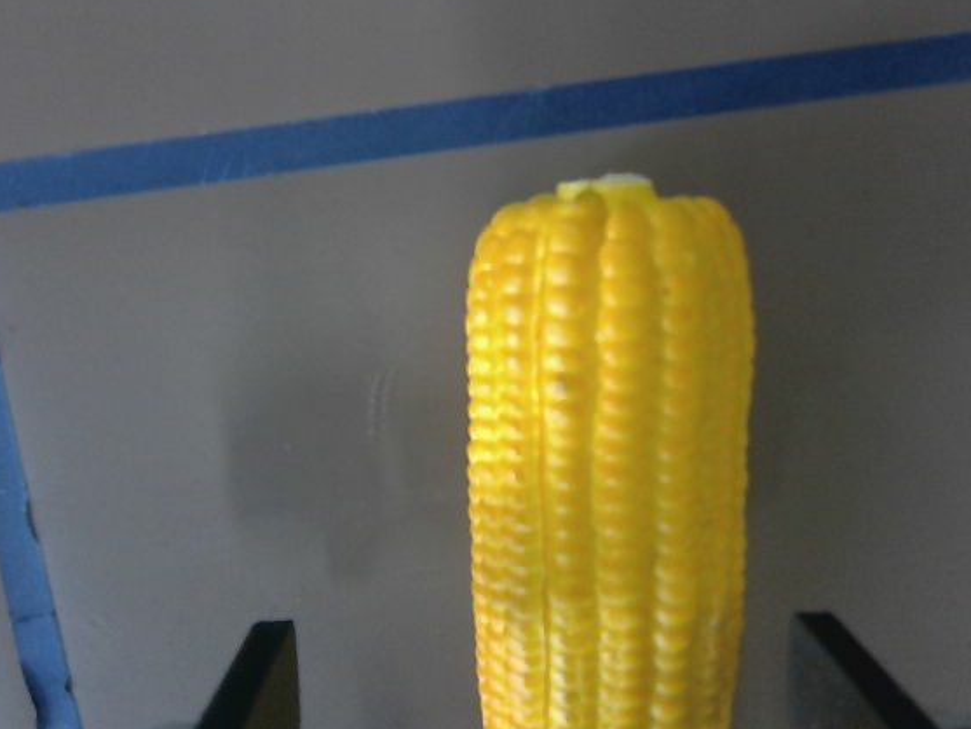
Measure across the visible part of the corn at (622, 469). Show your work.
Actual span ≈ 4.7 cm
Edges: (469, 469), (745, 469)
Span in the image = 745 - 469 = 276 px
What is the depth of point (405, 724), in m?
0.18
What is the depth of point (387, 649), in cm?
17.9
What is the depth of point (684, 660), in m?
0.13
